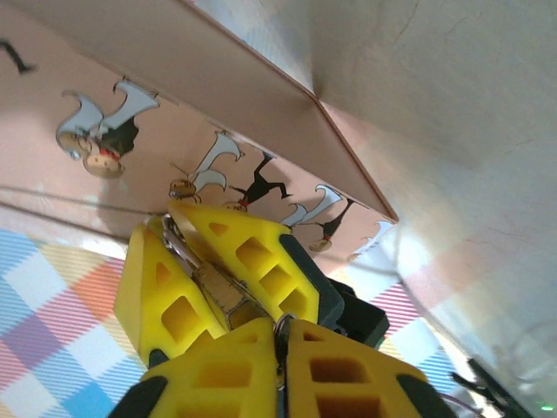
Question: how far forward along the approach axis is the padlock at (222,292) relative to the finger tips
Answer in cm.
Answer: 1 centimeter

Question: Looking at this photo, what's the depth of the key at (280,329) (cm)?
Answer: 8 centimeters

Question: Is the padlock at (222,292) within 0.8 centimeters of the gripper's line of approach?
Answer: No

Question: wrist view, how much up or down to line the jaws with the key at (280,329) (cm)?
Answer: Up: 1 centimeter

